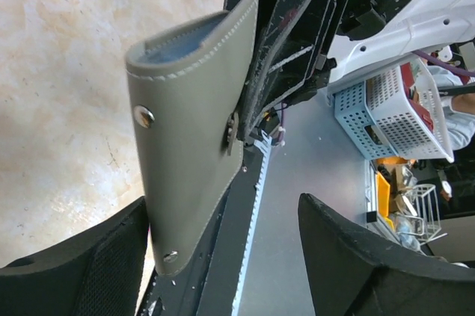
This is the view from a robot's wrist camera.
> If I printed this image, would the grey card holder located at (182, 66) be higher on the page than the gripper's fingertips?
yes
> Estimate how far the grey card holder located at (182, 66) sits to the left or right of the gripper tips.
left by 0.011 m
